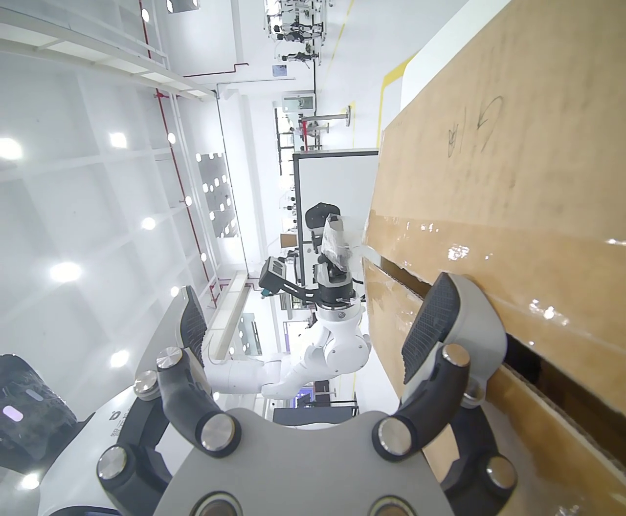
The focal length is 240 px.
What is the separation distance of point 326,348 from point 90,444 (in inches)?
16.61

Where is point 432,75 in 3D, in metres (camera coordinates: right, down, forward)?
(0.252, -0.389, 0.453)

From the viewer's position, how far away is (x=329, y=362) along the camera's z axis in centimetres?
40.7

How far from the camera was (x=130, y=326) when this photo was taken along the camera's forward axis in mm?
4549

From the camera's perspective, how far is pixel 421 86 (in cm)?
50.2

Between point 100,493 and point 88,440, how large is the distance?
92 millimetres

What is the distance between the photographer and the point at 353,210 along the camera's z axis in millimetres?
996

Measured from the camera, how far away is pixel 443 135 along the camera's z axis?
0.149m

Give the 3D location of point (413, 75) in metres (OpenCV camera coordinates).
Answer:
(0.246, -0.449, 0.526)

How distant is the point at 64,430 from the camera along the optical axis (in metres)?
0.437

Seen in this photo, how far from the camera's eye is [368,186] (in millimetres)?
960

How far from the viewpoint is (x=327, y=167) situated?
91.2 cm

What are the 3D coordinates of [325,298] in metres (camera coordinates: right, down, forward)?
(0.026, 0.057, 0.380)

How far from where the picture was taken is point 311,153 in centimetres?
88.7
